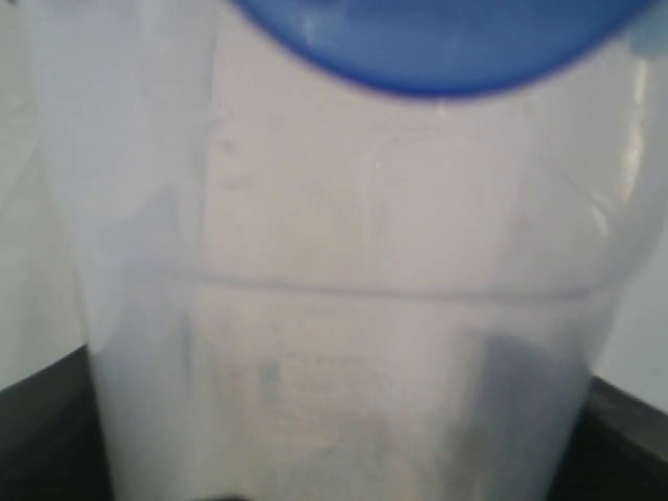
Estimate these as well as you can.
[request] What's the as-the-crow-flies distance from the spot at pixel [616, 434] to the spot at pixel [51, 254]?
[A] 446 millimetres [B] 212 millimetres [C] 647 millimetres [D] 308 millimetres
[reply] A
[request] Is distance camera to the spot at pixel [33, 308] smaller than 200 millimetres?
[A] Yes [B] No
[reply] B
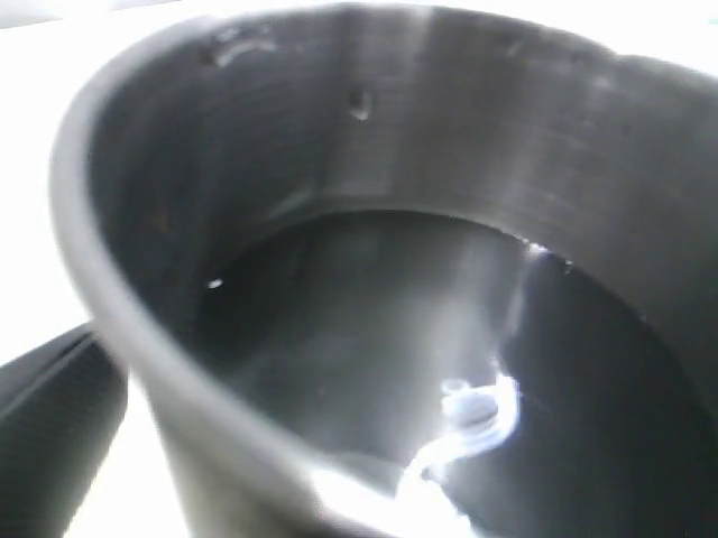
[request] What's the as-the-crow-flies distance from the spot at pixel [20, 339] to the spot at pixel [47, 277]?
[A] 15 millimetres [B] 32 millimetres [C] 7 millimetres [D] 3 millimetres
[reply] B
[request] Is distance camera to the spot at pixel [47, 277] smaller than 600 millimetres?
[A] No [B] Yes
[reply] B
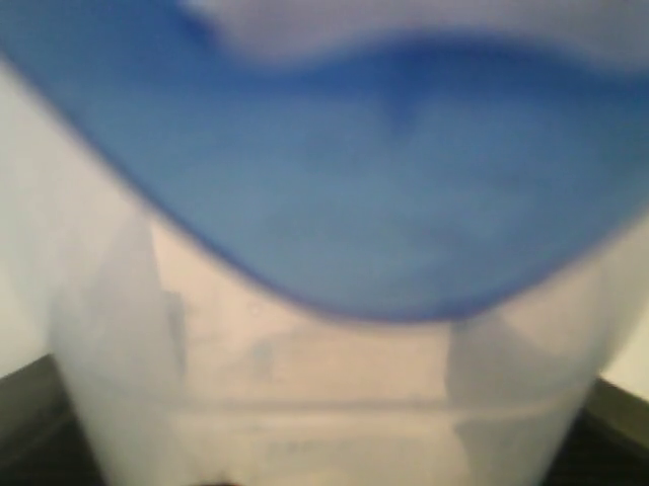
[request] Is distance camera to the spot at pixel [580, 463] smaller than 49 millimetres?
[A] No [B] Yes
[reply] A
